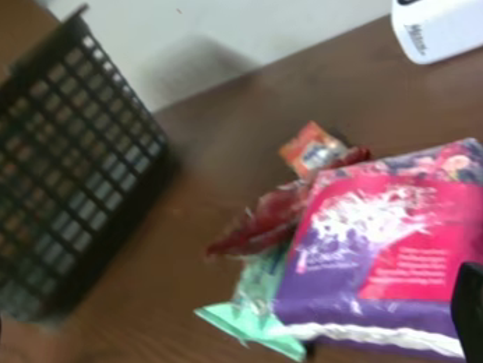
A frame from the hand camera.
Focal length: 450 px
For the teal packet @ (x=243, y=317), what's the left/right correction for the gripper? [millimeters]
20 mm to the right
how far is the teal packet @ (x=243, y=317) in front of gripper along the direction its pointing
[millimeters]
165 mm
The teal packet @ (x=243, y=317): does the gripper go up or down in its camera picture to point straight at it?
down
